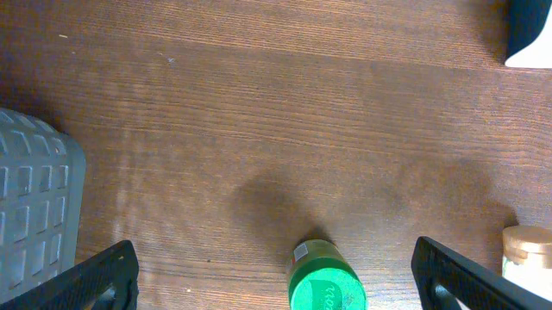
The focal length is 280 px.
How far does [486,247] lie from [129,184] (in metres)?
0.417

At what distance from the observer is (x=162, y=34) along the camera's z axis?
321mm

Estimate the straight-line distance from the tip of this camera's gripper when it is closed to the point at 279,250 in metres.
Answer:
0.237

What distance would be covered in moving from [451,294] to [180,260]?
0.302 m

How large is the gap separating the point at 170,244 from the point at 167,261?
0.063ft

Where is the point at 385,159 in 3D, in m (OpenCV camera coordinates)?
(0.126, 0.004, 0.320)

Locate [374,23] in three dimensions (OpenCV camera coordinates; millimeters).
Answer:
(114, -153, 321)

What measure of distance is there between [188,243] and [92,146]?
157mm

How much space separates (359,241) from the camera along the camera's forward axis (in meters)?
0.320

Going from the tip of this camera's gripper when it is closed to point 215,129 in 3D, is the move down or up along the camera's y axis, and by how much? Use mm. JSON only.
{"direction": "up", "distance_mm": 64}

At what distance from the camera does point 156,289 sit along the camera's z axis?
12.59 inches

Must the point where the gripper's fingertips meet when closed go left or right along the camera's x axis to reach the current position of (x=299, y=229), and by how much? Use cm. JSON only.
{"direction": "right", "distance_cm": 2.8}

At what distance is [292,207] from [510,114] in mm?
274

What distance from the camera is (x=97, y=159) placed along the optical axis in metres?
0.320

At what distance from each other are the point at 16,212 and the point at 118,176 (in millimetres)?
108

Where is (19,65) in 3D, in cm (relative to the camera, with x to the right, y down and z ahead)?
(-29.6, -10.5, 32.0)

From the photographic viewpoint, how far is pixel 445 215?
320 millimetres

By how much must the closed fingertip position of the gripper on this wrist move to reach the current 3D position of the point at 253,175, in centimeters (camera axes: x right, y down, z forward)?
(-2.5, -1.2, 22.5)

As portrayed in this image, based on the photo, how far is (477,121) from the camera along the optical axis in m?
0.320

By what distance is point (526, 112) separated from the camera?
1.050ft

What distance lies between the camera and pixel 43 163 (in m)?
0.241

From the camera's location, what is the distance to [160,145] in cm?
32.0
